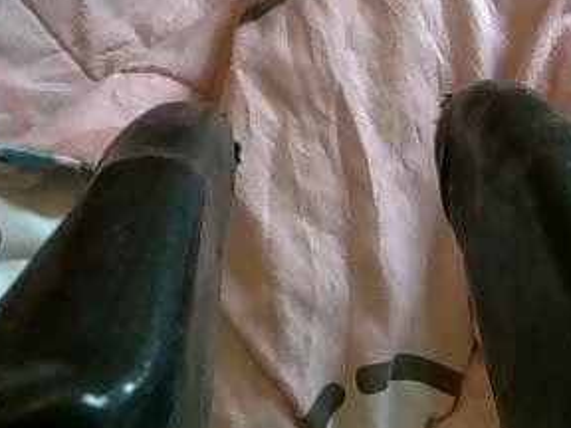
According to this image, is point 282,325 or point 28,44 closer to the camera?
point 282,325

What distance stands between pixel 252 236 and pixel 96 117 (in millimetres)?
84

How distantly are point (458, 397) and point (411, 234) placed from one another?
6.9 centimetres

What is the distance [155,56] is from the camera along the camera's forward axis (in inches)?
14.02

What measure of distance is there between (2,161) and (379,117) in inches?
5.90

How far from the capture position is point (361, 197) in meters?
0.32

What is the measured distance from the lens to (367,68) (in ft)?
1.06

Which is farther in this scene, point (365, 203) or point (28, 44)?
point (28, 44)

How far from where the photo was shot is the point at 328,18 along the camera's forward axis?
12.78 inches

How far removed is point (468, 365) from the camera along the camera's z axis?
1.096 feet

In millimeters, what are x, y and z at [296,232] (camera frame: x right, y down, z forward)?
(4, 7, 309)

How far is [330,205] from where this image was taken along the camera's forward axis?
31.3 cm

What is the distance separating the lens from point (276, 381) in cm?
30.9

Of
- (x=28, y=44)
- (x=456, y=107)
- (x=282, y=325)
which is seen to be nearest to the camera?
(x=456, y=107)

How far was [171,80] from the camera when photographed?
13.69 inches

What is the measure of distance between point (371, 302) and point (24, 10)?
229 millimetres

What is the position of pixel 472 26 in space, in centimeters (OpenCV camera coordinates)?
(8.1, -8.2, 33.6)

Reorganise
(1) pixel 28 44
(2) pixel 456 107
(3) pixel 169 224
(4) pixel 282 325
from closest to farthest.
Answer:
(3) pixel 169 224
(2) pixel 456 107
(4) pixel 282 325
(1) pixel 28 44

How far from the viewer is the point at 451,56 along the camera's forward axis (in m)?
0.33

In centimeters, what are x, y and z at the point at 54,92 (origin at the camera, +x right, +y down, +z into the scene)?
(-11.3, -5.9, 38.3)

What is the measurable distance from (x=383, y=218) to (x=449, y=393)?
3.02 inches

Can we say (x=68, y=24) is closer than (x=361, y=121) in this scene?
No

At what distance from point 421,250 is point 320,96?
7.5 cm
